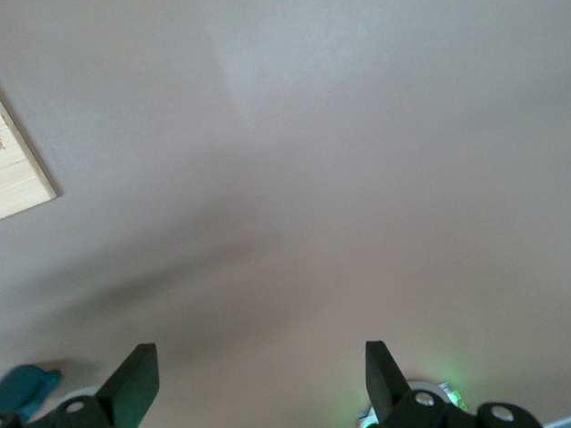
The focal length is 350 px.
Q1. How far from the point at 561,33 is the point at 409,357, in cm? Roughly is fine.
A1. Looks like 57 centimetres.

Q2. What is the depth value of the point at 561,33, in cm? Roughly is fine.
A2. Somewhere near 50 centimetres.

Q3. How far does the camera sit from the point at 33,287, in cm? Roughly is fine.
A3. I'd estimate 56 centimetres.

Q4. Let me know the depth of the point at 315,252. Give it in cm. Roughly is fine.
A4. It's roughly 58 centimetres from the lens.

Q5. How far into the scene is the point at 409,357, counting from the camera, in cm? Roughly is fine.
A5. I'd estimate 65 centimetres.

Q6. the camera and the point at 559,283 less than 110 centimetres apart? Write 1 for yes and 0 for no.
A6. 1

